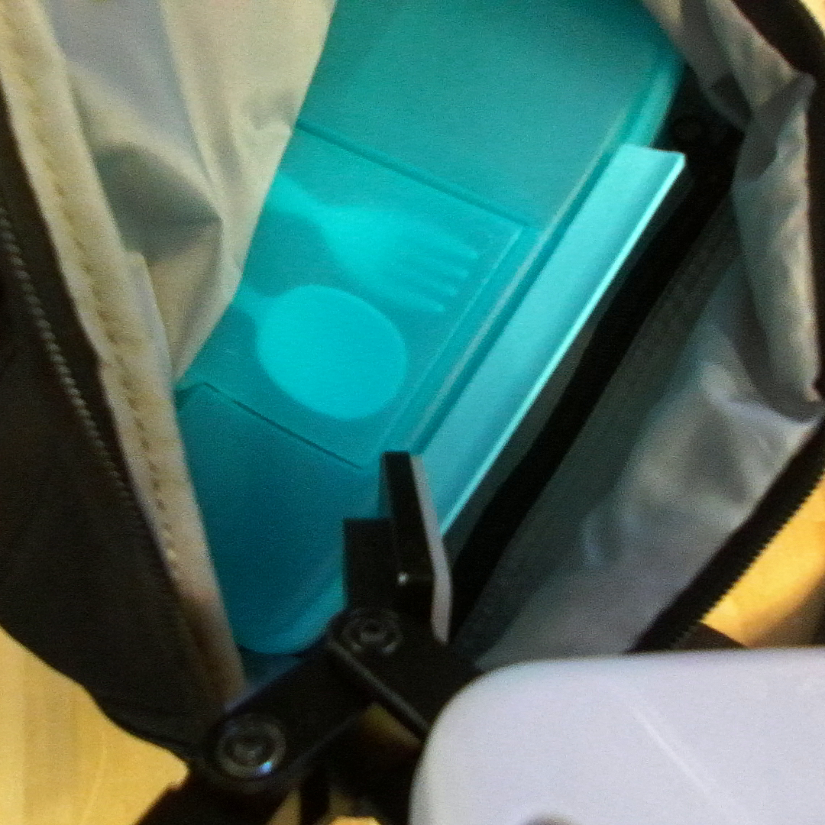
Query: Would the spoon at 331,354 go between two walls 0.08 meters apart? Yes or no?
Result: yes
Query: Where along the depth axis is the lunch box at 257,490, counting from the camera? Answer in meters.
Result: about 0.230 meters
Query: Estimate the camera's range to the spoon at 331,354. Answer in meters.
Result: about 0.231 meters
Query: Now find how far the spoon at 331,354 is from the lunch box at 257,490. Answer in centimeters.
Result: about 4.4 centimeters
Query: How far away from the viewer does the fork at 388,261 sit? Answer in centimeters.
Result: about 23.1 centimeters
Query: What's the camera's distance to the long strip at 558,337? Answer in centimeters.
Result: about 20.8 centimeters
